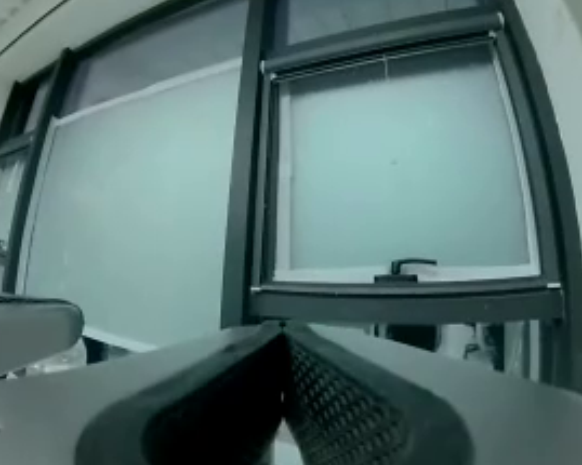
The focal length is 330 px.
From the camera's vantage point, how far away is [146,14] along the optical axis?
61.18 inches

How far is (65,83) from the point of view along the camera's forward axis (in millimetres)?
1849

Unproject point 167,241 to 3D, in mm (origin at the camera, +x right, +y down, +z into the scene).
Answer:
(-477, 44, 1236)

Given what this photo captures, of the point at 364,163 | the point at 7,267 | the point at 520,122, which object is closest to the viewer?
the point at 520,122

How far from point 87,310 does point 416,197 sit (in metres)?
1.443

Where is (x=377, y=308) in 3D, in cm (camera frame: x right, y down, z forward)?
(22.5, 20.2, 85.7)

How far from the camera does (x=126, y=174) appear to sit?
4.610 ft

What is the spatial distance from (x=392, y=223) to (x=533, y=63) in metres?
0.617

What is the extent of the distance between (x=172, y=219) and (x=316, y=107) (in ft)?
2.312

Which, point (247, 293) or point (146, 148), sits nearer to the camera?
point (247, 293)

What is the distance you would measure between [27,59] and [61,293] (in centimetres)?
191.9

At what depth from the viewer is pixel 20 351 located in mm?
129

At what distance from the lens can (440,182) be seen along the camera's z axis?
894 mm

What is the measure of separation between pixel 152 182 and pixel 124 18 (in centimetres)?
121.2

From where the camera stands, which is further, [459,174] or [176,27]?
[176,27]

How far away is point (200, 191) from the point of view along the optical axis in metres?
1.210

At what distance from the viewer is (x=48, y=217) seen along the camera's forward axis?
1631 millimetres

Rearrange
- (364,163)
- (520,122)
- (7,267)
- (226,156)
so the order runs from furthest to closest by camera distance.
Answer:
(7,267) → (226,156) → (364,163) → (520,122)

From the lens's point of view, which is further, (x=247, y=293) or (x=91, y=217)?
(x=91, y=217)

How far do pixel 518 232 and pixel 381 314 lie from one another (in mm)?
430

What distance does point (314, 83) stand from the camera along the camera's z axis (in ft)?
3.609

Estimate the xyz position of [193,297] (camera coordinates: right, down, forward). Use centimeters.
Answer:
(-34.2, 23.7, 115.1)

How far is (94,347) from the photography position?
139.6 cm
